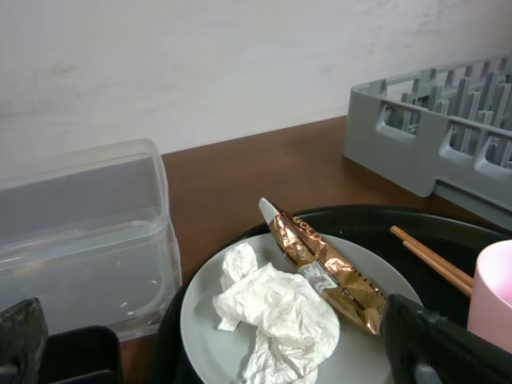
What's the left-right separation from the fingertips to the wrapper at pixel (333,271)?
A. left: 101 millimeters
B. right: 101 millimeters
B
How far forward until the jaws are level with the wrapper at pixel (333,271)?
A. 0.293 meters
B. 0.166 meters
B
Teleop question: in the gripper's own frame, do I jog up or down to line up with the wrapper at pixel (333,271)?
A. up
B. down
B
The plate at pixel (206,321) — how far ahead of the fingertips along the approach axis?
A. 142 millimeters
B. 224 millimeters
A
